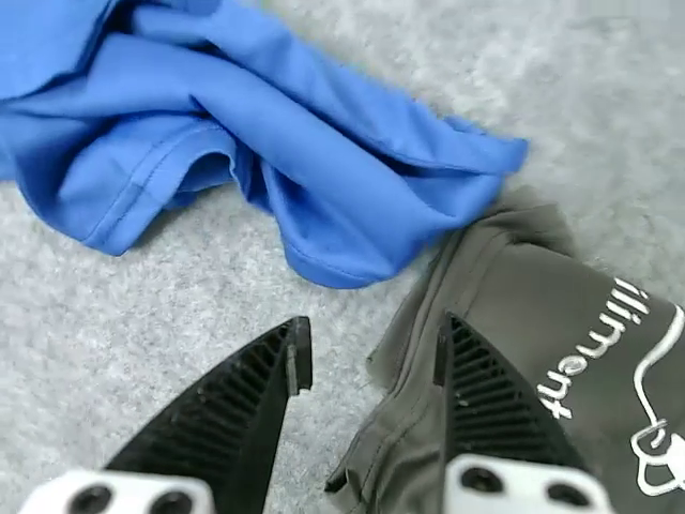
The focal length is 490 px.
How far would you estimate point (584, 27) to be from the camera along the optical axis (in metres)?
0.208

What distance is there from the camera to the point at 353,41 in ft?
0.677

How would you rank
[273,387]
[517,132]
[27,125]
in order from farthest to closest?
[517,132] > [27,125] > [273,387]

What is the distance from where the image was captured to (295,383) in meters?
0.119

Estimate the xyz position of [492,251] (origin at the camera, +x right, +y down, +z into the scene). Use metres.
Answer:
(0.073, 0.000, 0.217)

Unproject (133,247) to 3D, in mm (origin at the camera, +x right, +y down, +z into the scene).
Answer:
(-87, -1, 218)

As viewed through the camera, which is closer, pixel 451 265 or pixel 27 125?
pixel 27 125

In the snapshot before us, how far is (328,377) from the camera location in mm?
232

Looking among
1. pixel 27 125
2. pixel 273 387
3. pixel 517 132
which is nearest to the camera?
pixel 273 387

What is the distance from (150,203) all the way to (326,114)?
0.076 meters

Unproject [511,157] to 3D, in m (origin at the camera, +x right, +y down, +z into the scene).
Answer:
(0.070, -0.035, 0.187)

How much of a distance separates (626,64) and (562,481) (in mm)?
203

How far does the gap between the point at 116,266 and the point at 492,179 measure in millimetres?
165

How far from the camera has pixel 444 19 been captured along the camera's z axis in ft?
0.675

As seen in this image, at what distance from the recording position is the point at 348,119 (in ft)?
0.588

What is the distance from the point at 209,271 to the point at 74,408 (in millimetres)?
93

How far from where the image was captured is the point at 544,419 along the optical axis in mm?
90

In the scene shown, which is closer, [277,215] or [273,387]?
[273,387]

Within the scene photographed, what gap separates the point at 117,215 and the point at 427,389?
15.0cm

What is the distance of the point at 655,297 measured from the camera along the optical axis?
0.213m

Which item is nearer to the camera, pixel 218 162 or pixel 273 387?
pixel 273 387

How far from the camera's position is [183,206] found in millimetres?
215

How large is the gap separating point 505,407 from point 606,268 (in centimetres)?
16.6
